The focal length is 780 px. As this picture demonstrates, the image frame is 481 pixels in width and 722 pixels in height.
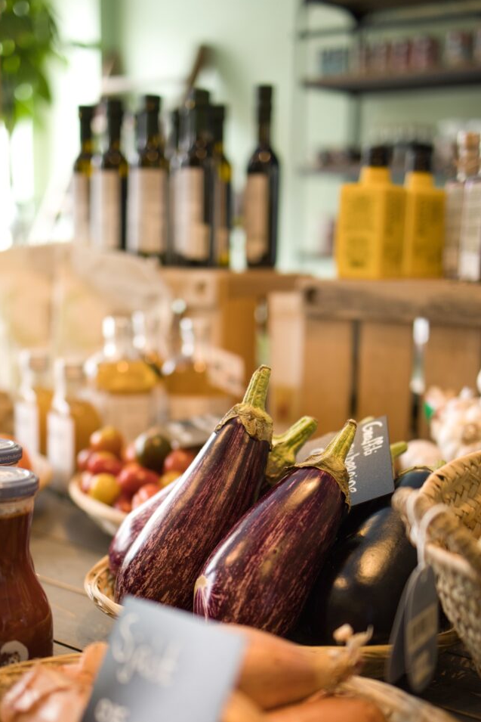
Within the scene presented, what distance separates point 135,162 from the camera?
1.77 meters

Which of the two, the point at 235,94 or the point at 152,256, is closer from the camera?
the point at 152,256

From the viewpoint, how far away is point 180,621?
391 mm

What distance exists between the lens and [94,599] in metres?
0.65

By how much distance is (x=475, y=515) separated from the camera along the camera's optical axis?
2.09 ft

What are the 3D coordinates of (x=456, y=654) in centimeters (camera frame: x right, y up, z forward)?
(19, -26, 69)

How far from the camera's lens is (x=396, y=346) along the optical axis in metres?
1.36

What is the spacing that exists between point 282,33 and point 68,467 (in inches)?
146

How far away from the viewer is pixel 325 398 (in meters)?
1.46

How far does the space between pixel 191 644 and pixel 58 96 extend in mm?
5462

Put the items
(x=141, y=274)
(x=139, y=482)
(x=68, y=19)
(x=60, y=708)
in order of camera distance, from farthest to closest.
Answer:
(x=68, y=19) > (x=141, y=274) > (x=139, y=482) > (x=60, y=708)

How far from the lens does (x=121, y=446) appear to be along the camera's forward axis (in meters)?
1.18

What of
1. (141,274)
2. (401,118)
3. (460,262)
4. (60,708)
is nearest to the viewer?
(60,708)

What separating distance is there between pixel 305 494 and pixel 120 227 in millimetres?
1344

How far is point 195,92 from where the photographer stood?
1687mm

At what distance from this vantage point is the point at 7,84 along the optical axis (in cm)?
474

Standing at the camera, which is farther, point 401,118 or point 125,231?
point 401,118

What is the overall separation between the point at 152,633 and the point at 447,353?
994 millimetres

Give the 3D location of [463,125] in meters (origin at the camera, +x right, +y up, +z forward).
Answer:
(1.01, 1.06, 3.54)

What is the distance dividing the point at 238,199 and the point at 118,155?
8.40 feet

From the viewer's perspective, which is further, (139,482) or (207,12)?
(207,12)

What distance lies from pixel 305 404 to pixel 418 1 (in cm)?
278

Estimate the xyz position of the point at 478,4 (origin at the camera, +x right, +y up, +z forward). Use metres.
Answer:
(1.07, 1.61, 3.53)
